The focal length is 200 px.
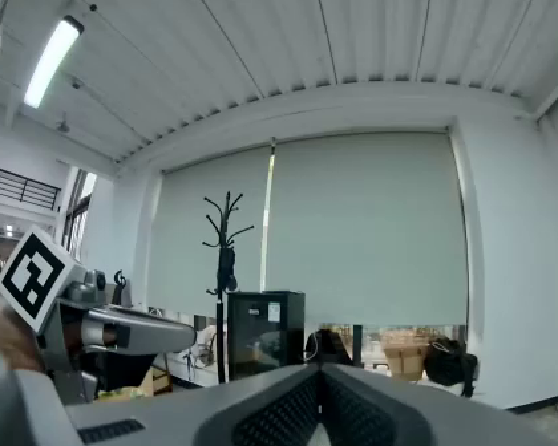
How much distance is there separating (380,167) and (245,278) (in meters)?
1.615

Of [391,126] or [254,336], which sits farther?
[391,126]

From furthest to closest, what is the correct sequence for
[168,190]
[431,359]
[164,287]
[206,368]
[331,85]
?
[168,190] → [164,287] → [331,85] → [206,368] → [431,359]

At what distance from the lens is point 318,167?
6.258 feet

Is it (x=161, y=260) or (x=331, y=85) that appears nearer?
(x=331, y=85)

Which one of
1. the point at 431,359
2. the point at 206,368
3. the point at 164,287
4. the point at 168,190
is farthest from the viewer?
the point at 168,190

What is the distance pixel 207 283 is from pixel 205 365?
819 millimetres

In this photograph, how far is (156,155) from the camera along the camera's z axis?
2712mm

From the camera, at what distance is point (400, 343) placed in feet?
3.856

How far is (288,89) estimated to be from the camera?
76.71 inches

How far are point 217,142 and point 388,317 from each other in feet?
8.420

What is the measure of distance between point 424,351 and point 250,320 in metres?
1.245

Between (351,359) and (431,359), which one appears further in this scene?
(351,359)

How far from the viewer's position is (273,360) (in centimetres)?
97.5

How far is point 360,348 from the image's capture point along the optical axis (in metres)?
1.311

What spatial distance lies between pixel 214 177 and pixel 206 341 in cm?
180.0

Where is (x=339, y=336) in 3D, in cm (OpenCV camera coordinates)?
(46.5, 91.4, 139.7)

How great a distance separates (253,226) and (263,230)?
16.88 inches

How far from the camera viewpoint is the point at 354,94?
1.676 meters

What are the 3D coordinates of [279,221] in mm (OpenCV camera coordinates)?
(5, -20, 1895)

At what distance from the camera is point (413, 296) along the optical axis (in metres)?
1.246

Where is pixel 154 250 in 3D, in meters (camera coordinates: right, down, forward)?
(-1.659, 0.302, 2.563)

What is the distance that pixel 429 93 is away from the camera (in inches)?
54.99
